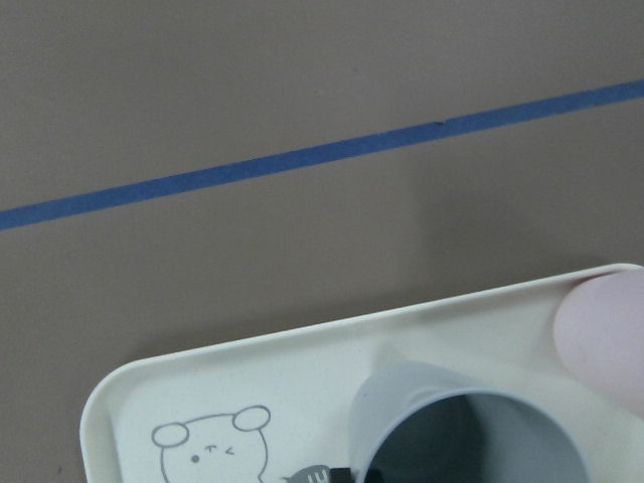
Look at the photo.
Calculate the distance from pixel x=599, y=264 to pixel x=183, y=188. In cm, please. The distance is about 22.5 cm.
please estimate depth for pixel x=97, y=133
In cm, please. Estimated at 24.6 cm.
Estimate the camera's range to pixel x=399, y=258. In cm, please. Estimated at 24.7 cm.
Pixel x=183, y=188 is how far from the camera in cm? It's roughly 24.5 cm from the lens.
